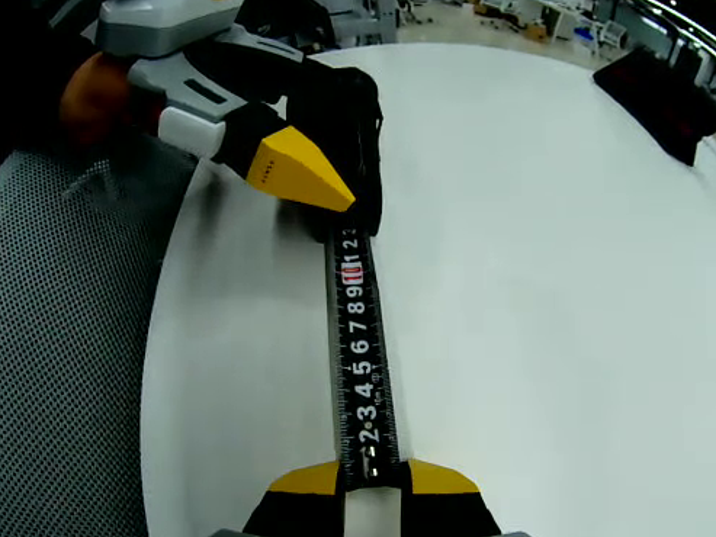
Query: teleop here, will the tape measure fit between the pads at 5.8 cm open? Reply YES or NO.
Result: YES
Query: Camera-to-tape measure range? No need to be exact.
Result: 11 cm
